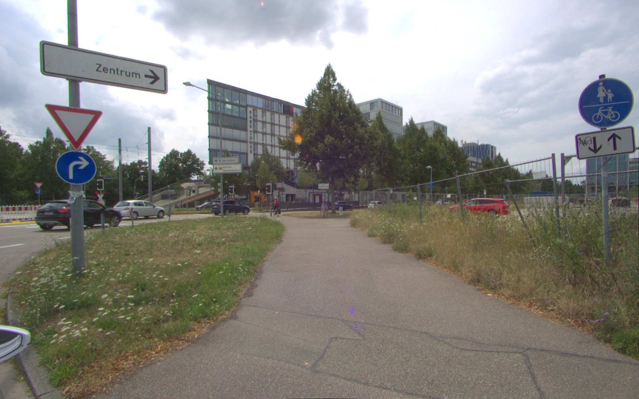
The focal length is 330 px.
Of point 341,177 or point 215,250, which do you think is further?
point 341,177

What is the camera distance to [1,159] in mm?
53038

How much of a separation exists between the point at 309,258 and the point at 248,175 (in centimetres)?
6737

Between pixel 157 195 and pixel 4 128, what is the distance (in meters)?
31.4

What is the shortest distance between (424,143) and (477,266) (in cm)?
4534

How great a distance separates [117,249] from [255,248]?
349 centimetres

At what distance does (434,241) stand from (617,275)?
4.02 metres

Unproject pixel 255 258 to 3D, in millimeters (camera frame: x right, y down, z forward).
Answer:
(-1519, 1210, 7747)

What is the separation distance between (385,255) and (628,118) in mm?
5401

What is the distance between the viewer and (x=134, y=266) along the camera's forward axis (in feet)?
22.1

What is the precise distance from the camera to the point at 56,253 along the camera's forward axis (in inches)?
316

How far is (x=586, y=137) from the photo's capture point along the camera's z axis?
4.19 meters

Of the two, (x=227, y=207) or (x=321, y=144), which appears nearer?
(x=321, y=144)

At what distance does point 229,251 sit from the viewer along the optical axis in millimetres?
8369

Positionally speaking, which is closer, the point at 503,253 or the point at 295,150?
the point at 503,253

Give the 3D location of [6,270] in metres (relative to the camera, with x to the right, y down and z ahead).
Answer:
(-6.75, 1.35, 7.03)

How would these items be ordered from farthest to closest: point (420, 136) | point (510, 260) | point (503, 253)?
1. point (420, 136)
2. point (503, 253)
3. point (510, 260)

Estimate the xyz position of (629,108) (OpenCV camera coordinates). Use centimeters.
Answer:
(391, -118, 413)

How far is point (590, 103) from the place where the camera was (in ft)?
13.9

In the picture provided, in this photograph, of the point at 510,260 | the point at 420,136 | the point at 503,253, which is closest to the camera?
the point at 510,260

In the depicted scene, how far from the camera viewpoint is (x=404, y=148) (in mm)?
47562

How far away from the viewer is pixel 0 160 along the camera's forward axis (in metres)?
49.5

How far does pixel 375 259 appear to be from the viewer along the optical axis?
7.88 m
